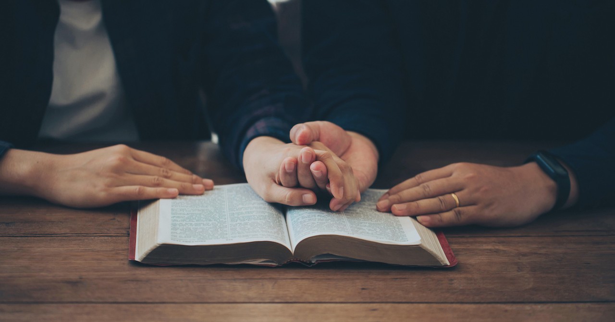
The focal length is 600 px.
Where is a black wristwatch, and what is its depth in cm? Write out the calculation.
Location: (554, 174)
Endpoints: (540, 151), (568, 199)
Apparent span = sqrt((568 - 540)^2 + (199 - 151)^2) = 56 px
Real span ≈ 6.0 cm
Depth = focal length * real span / apparent span = 600 * 6.0 / 56 = 64.3 cm
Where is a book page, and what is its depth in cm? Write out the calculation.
Location: (352, 222)
Endpoints: (286, 220), (415, 228)
Apparent span = sqrt((415 - 286)^2 + (228 - 220)^2) = 129 px
Real span ≈ 12.4 cm
Depth = focal length * real span / apparent span = 600 * 12.4 / 129 = 57.7 cm
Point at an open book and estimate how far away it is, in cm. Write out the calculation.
Location: (277, 233)
Endpoints: (132, 225), (447, 242)
Apparent span = sqrt((447 - 132)^2 + (242 - 225)^2) = 315 px
Real span ≈ 29.1 cm
Depth = focal length * real span / apparent span = 600 * 29.1 / 315 = 55.4 cm
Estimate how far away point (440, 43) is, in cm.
83.8
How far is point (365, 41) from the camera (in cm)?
82.8
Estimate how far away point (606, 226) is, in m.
0.636
